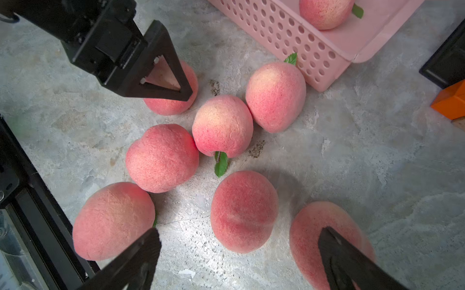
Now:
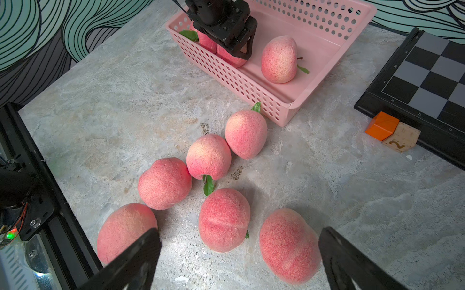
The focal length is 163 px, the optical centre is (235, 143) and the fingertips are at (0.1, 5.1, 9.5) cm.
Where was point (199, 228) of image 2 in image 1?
[212, 222]
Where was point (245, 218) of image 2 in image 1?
[275, 213]
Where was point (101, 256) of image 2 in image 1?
[79, 253]
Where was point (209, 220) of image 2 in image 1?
[228, 217]
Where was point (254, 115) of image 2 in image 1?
[294, 70]
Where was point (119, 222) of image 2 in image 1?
[101, 210]
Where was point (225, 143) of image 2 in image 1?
[247, 110]
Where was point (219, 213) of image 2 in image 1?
[243, 208]
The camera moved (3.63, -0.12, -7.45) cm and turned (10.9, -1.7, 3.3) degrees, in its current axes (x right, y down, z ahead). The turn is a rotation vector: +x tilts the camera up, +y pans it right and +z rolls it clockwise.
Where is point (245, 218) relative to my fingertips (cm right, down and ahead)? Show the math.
In image 1: (275, 213)
Lens distortion: small
With the camera's turn undone = (275, 213) rotated by (-10.9, 1.7, -3.3) degrees = (290, 251)
Parallax in x = 290 - 245 = 45 px
Pixels from centre = 290 - 235 = 55 px
Depth = (focal length * move right - pixels from centre * move ahead) / parallax = (163 * 3.63 - 55 * (-7.45)) / 45 = (591.69 - (-409.75)) / 45 = 1001.44 / 45 = 22.3 cm
Right of the camera ≈ 1.3 cm
Down from the camera ≈ 9.5 cm
Offset = (right, down, depth) - fingertips = (1.3, 9.5, 22.3) - (0.1, 5.1, 9.5) = (1.2, 4.4, 12.8) cm
Between the fingers? no
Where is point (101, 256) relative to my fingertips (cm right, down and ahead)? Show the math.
In image 1: (79, 253)
Lens distortion: small
With the camera's turn undone = (79, 253) rotated by (-10.9, 1.7, -3.3) degrees = (71, 312)
Parallax in y = 312 - 256 = 56 px
Pixels from centre = 312 - 143 = 169 px
Depth = (focal length * move down - pixels from centre * move ahead) / parallax = (163 * (-0.12) - 169 * (-7.45)) / 56 = (-19.56 - (-1259.05)) / 56 = 1239.49 / 56 = 22.1 cm
Right of the camera ≈ -18.3 cm
Down from the camera ≈ 14.4 cm
Offset = (right, down, depth) - fingertips = (-18.3, 14.4, 22.1) - (0.1, 5.1, 9.5) = (-18.4, 9.3, 12.6) cm
Between the fingers? no
